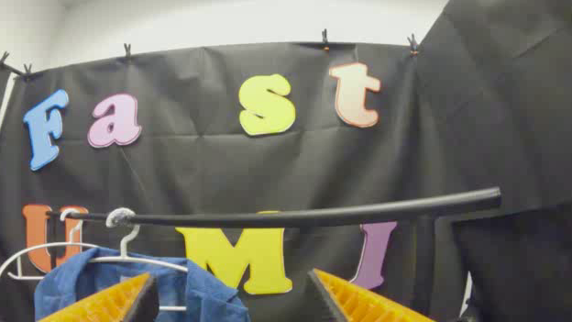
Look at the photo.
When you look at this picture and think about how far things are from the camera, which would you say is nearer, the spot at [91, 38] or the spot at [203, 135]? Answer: the spot at [203, 135]
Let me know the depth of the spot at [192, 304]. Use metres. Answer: 0.389 m
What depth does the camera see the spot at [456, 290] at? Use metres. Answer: 0.829 m
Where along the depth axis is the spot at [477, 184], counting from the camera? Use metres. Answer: 0.769 m
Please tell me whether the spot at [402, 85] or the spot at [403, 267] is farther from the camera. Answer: the spot at [402, 85]
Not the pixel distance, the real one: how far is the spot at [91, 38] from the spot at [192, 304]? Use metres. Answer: 2.368 m
